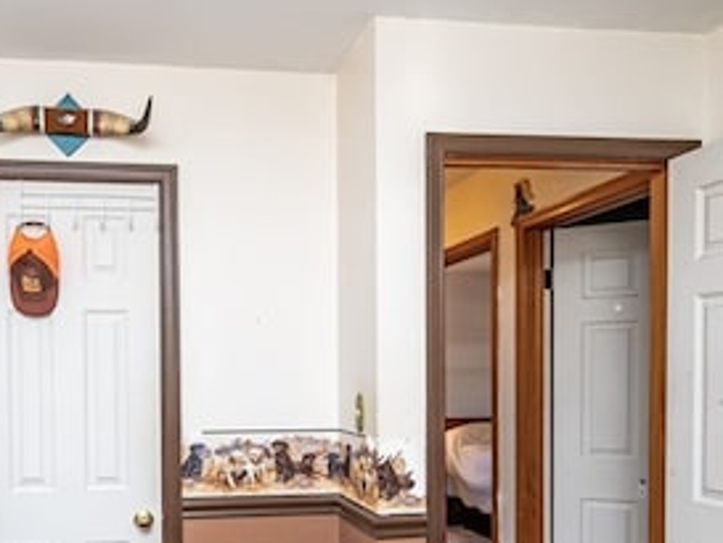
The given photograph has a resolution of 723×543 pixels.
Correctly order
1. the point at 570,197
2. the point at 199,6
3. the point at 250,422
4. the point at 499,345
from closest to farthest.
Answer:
the point at 199,6 < the point at 250,422 < the point at 570,197 < the point at 499,345

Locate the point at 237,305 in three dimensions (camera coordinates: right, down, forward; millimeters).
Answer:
(-448, 124, 2391)

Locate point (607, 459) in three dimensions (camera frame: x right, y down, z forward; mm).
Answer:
(1023, 838, 3266)

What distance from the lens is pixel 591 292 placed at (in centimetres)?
337

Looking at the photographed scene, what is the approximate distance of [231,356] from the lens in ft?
7.77

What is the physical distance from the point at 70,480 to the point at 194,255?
89 cm

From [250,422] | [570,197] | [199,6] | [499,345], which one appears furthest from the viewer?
[499,345]

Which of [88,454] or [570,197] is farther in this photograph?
[570,197]

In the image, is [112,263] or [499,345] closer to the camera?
[112,263]

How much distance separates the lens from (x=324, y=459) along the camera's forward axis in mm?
2424

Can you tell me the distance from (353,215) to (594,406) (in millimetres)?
1602

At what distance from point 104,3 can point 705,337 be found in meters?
1.96

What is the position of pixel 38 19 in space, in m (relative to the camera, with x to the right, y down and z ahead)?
(-0.96, -0.74, 1.98)

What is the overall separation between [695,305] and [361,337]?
3.13 feet

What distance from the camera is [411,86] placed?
2239 mm

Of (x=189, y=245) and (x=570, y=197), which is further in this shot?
(x=570, y=197)

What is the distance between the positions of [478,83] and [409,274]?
62 centimetres

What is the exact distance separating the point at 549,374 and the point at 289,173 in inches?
63.7

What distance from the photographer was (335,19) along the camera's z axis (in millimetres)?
2185

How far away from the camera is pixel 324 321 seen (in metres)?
2.50

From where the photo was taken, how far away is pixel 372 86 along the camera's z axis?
2228mm

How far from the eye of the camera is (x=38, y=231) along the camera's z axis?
2174 millimetres

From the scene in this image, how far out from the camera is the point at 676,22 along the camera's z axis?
2440 mm
